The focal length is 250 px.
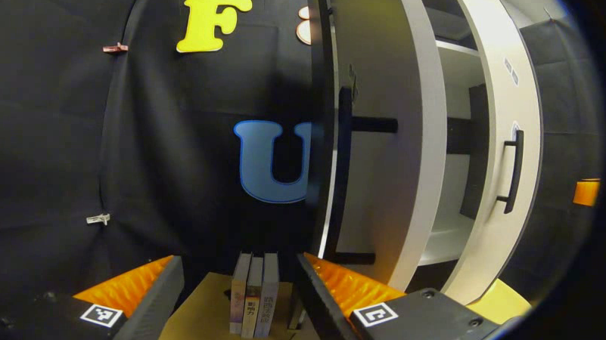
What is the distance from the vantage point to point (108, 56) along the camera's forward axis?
0.555m

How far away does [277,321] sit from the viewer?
0.568 metres

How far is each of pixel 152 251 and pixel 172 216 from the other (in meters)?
0.209

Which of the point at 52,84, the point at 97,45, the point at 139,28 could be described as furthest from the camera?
the point at 139,28

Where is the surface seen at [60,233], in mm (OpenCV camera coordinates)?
(-687, 254, 424)

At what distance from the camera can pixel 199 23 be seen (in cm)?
71.3

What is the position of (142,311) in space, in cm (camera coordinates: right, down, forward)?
(-6.0, 7.2, 6.9)

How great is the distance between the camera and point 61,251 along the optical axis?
1.366 ft

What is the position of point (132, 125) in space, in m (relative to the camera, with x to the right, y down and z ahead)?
(-0.600, -0.171, 0.687)

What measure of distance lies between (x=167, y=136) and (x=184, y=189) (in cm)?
22.9

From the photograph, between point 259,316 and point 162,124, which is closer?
point 259,316

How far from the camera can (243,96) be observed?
0.791 m

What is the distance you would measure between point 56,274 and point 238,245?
680mm

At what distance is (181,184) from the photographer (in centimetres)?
78.7

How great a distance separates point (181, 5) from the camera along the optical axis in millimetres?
683

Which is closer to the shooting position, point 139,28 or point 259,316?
point 259,316

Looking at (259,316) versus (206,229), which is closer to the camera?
(259,316)

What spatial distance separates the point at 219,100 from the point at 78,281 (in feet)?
3.010

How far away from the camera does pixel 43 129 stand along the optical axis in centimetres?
34.8

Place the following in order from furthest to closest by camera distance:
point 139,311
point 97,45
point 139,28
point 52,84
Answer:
1. point 139,28
2. point 97,45
3. point 52,84
4. point 139,311

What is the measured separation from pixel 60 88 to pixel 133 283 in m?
0.728

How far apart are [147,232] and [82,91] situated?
64.3cm

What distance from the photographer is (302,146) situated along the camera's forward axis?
83.7 centimetres
